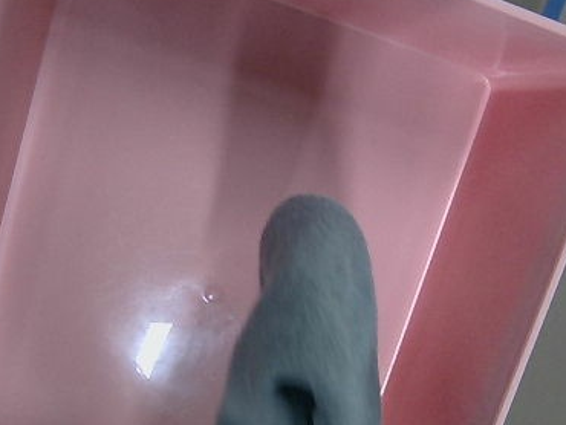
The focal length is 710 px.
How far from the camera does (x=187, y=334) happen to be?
1.225 ft

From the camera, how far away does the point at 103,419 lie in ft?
1.22

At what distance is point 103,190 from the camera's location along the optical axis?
0.35 meters

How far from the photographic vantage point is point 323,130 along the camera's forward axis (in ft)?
1.21

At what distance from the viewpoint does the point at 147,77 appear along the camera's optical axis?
0.35 metres

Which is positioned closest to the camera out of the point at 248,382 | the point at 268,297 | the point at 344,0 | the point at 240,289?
the point at 248,382

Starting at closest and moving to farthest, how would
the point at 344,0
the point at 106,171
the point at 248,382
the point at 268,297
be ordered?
the point at 248,382 → the point at 268,297 → the point at 344,0 → the point at 106,171

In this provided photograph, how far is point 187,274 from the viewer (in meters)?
0.37

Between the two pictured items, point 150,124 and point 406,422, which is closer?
point 150,124

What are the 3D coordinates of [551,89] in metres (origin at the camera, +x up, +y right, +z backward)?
(0.057, 0.125, -0.334)

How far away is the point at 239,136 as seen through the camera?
0.36 meters

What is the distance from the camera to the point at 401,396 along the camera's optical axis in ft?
1.28

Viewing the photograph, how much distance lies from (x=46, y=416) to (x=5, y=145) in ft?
0.48

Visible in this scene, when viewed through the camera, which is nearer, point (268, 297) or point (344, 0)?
point (268, 297)

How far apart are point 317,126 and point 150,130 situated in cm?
8.5

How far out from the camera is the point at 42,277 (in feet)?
1.16

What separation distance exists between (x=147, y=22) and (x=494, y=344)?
0.22m

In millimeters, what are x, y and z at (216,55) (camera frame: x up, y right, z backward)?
(77, -33, -352)

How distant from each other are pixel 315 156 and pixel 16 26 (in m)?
0.16

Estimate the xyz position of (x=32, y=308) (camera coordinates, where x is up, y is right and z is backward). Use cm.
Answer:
(-4.8, -12.7, -35.6)

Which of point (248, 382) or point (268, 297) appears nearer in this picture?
point (248, 382)

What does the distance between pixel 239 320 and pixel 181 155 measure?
0.09 metres
